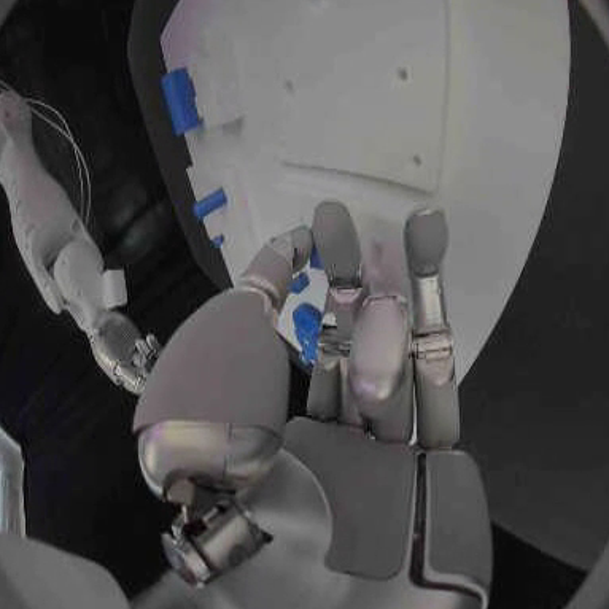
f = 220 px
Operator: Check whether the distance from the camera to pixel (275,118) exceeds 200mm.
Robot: No
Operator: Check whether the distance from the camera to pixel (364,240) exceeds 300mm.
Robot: No
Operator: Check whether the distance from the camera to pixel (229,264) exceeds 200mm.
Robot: Yes
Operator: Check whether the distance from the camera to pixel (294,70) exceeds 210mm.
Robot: No
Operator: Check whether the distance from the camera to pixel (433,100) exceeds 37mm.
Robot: Yes
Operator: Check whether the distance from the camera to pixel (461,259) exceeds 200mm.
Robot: No
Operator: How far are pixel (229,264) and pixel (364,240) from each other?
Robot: 299mm
